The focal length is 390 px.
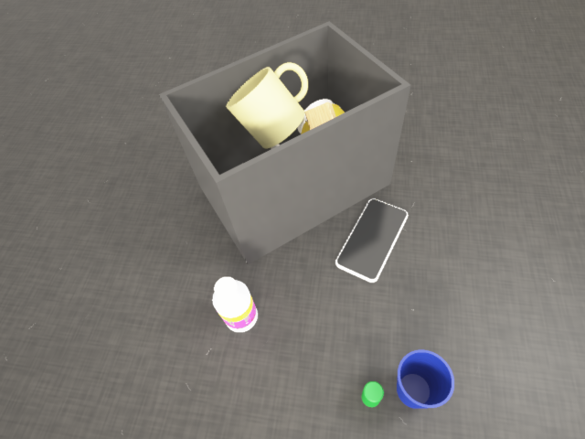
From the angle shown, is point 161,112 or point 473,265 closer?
point 473,265

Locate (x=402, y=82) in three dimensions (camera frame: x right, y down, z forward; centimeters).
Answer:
(15.3, -19.0, 54.7)

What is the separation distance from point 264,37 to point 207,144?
1.571 ft

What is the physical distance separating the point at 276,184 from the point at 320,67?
276 mm

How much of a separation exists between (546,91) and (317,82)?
50.0 centimetres

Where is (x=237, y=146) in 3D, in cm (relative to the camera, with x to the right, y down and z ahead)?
(-10.2, -13.4, 72.3)

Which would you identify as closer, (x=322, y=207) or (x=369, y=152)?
(x=369, y=152)

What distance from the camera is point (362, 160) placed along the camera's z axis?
2.022ft

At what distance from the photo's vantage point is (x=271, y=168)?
512 millimetres

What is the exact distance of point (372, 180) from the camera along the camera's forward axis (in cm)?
68.1

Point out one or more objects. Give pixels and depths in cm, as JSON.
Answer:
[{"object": "bottle", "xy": [235, 305], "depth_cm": 52.9}, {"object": "phone", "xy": [371, 240], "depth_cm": 65.6}, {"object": "cylinder", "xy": [372, 393], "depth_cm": 49.5}, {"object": "cup", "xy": [424, 380], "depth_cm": 53.6}]

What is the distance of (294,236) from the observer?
2.215 feet

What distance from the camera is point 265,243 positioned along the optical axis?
640 mm

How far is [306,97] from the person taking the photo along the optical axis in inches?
28.65

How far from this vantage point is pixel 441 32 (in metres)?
0.966

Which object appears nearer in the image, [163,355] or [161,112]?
[163,355]

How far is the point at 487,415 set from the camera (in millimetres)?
511

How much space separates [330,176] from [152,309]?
1.155 ft
